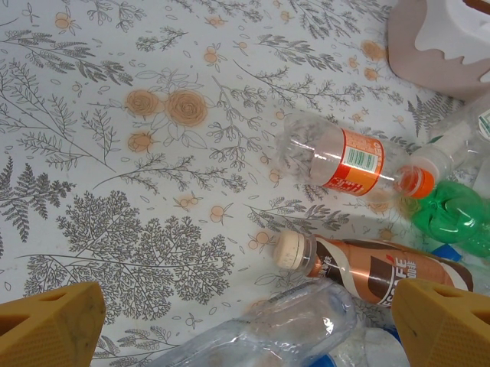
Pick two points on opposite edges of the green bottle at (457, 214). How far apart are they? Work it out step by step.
Physical size: about 6.1 cm
Endpoints: (445, 244), (468, 187)
Apparent size = sqrt((468 - 445)^2 + (244 - 187)^2) = 61 px
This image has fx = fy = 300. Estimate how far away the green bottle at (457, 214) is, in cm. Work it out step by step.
Depth = focal length * physical size / apparent size = 300 * 6.1 / 61 = 30.0 cm
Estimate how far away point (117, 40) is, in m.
0.29
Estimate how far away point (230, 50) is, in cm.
32.3
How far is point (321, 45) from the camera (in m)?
0.36
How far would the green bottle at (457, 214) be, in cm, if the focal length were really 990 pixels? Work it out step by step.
Depth = focal length * physical size / apparent size = 990 * 6.1 / 61 = 99.0 cm
